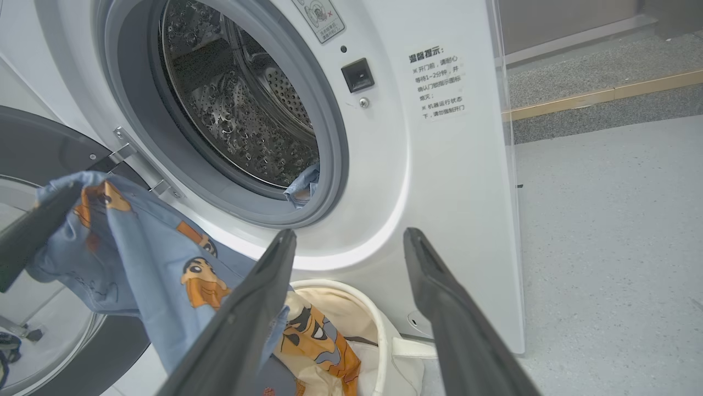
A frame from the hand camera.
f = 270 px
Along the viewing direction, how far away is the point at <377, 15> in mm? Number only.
173
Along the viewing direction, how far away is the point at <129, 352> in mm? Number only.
436
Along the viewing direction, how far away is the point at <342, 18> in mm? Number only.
197
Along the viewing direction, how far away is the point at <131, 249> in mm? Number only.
188
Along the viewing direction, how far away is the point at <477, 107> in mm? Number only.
188
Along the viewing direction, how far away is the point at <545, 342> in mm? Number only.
427
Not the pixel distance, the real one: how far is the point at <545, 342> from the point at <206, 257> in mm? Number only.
518
